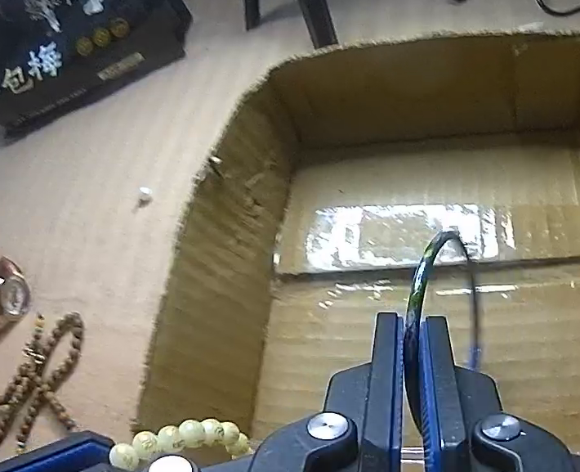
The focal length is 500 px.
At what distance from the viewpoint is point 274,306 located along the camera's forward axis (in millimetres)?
243

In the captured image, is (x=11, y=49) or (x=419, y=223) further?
(x=11, y=49)

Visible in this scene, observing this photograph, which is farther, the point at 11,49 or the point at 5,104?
the point at 5,104

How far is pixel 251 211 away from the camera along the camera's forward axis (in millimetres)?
243

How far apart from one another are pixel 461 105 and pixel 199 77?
23.4cm

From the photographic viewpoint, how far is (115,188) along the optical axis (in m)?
0.35

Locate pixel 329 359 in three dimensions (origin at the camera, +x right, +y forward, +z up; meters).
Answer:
(0.016, 0.217, -0.054)

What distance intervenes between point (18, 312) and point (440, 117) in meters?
0.31

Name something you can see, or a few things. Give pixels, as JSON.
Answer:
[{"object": "bracelet", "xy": [189, 438]}, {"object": "bangle", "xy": [426, 274]}]

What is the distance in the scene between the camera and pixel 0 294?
319 millimetres

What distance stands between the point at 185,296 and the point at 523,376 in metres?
0.14

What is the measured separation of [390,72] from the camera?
23.0cm

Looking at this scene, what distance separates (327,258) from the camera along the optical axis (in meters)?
0.24

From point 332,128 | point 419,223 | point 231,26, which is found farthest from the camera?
point 231,26

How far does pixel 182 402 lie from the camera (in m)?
0.19

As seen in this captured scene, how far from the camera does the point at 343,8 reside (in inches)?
14.66

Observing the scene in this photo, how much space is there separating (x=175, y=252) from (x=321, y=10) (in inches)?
8.09

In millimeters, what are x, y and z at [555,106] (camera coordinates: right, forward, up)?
(127, 214, 63)
